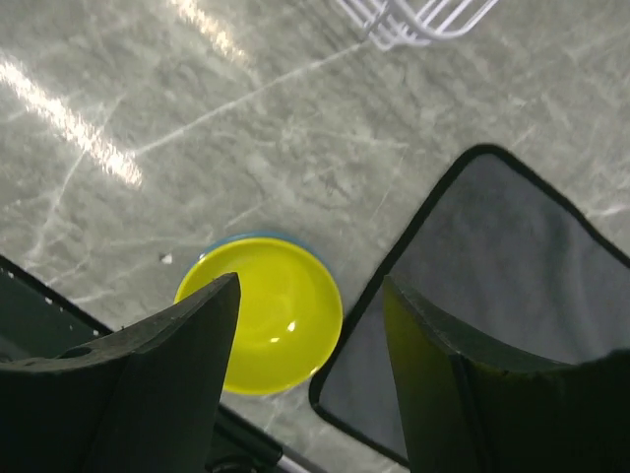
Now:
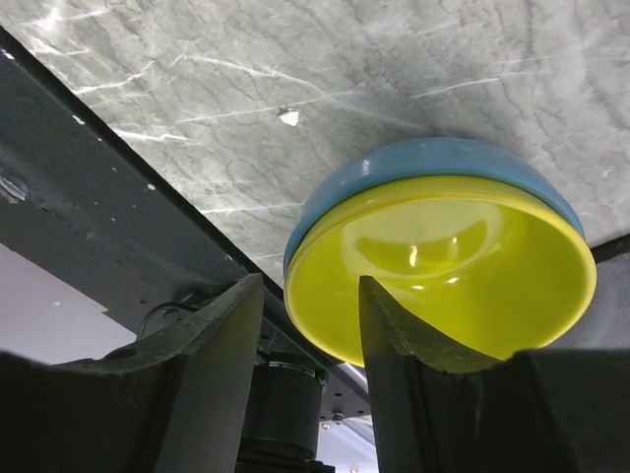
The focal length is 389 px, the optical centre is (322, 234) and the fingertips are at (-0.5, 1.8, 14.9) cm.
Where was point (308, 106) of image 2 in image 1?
[175, 250]
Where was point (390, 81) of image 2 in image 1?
[208, 224]
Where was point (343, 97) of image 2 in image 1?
[189, 239]
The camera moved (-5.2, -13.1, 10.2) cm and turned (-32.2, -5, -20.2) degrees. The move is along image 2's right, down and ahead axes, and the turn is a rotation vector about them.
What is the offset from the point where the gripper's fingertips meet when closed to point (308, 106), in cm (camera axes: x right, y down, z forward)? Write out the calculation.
Match in image 1: (175, 250)
Lens distortion: small
With the camera's turn undone = (175, 250) rotated by (32.2, 5, 20.2) degrees = (236, -40)
Shift in y = -40 - 106 = -146 px
Pixels from centre = -40 - 234 = -274 px
Depth = (focal length * move down - pixels from centre * move ahead) / shift = (389 * (-13.1) - (-274) * 10.2) / (-146) = (-5095.9 - (-2794.8)) / (-146) = -2301.1 / (-146) = 15.8 cm
Right of the camera = (x - centre x) * depth / focal length = (308 - 322) * 15.8 / 389 = -0.6 cm
Down from the camera = (y - centre y) * depth / focal length = (106 - 234) * 15.8 / 389 = -5.2 cm
Offset = (right, down, depth) - fingertips = (-0.6, -5.2, 15.8) - (-0.5, 1.8, 14.9) = (-0.1, -7.0, 0.9) cm
Between the fingers? no
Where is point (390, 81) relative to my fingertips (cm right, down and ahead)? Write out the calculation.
Match in image 1: (208, 224)
Lens distortion: small
With the camera's turn undone = (208, 224) rotated by (32.2, 5, 20.2) degrees = (279, -62)
Shift in y = -62 - 81 = -143 px
Pixels from centre = -62 - 234 = -296 px
Depth = (focal length * move down - pixels from centre * move ahead) / shift = (389 * (-13.1) - (-296) * 10.2) / (-143) = (-5095.9 - (-3019.2)) / (-143) = -2076.7 / (-143) = 14.5 cm
Right of the camera = (x - centre x) * depth / focal length = (390 - 322) * 14.5 / 389 = 2.5 cm
Down from the camera = (y - centre y) * depth / focal length = (81 - 234) * 14.5 / 389 = -5.7 cm
Offset = (right, down, depth) - fingertips = (2.5, -5.7, 14.5) - (-0.5, 1.8, 14.9) = (3.0, -7.5, -0.4) cm
Between the fingers? no
